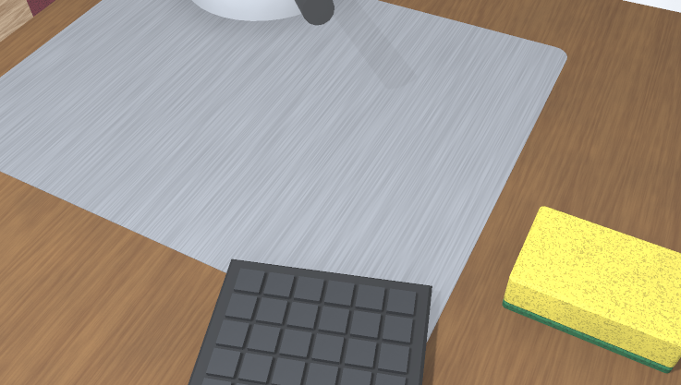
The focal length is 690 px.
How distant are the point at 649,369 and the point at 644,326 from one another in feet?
0.115

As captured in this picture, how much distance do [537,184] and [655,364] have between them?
0.496ft

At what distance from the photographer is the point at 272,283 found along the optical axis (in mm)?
425

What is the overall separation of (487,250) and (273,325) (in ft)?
0.502

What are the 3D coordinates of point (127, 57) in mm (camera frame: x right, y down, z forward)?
(-190, -121, 611)

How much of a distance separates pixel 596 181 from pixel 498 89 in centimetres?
11.8

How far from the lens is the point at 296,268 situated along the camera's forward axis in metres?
0.437

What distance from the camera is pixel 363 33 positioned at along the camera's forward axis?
627 mm

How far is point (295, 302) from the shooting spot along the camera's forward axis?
0.416 meters

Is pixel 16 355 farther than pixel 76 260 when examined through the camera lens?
No

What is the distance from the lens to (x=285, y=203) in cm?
49.2

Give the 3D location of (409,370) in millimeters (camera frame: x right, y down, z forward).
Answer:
(39, 100, 388)

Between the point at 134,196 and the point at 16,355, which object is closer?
the point at 16,355

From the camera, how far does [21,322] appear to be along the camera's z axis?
431mm

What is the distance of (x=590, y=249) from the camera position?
0.419 m

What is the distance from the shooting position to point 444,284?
0.443m
